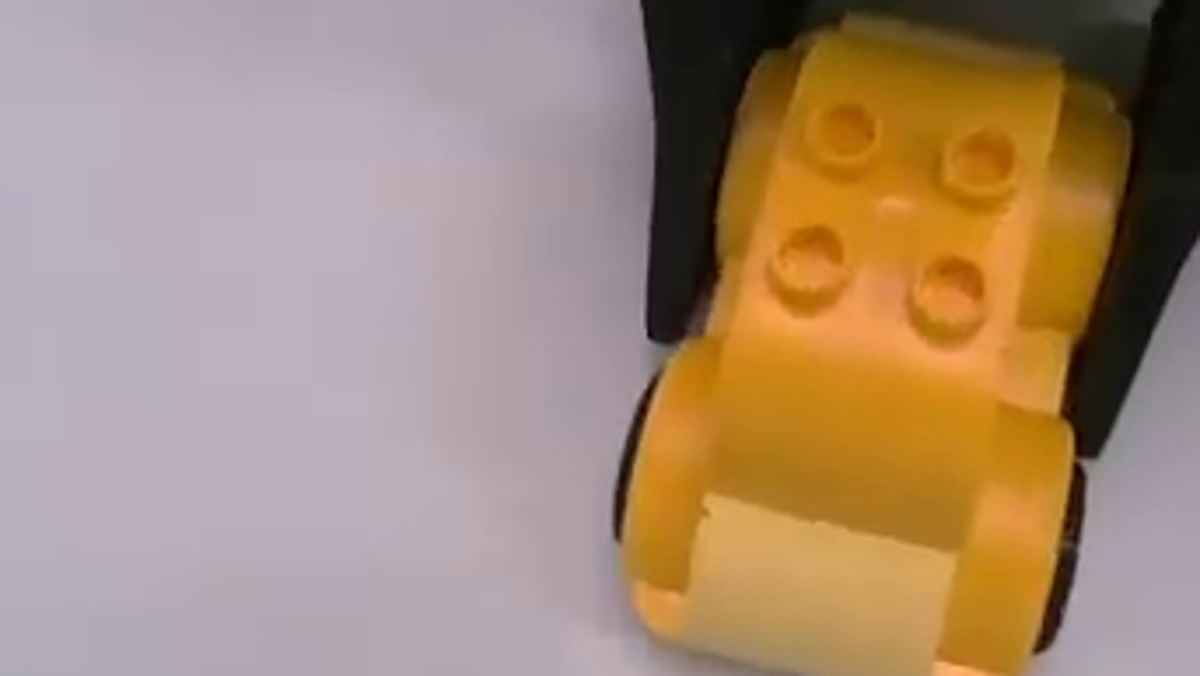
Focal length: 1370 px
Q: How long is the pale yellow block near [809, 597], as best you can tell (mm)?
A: 33 mm
